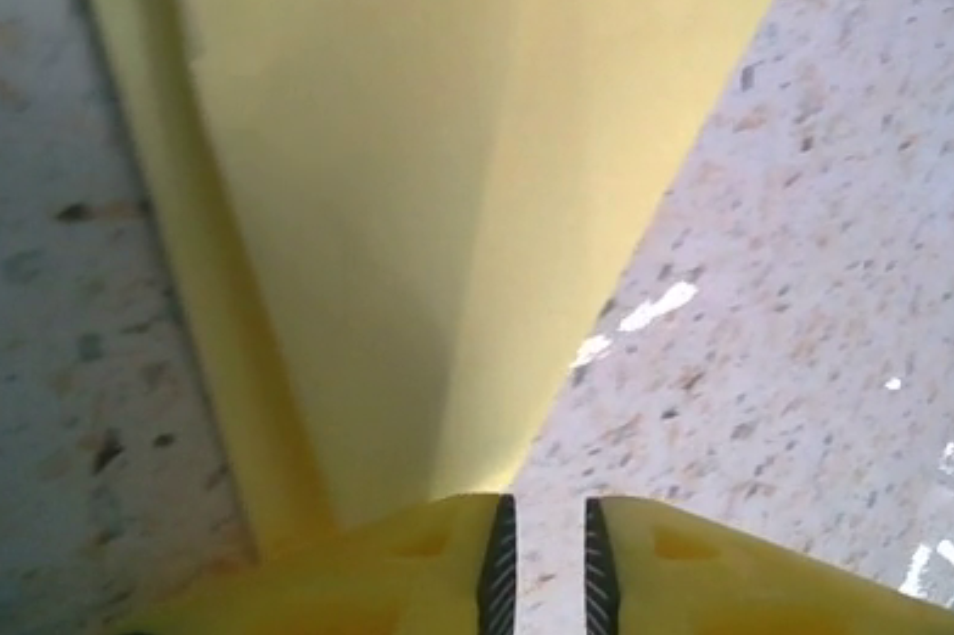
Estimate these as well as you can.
### From the wrist cam's point of view, where is the yellow paper seen at column 470, row 15 relative to the gripper's aim, horizontally and vertically? Answer in meters. Answer in JSON. Positive means right and up.
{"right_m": -0.007, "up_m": 0.049}

### In the direction the gripper is pointing, how far off is the yellow paper seen at column 470, row 15? Answer in meters. Answer in JSON.
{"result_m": 0.013}

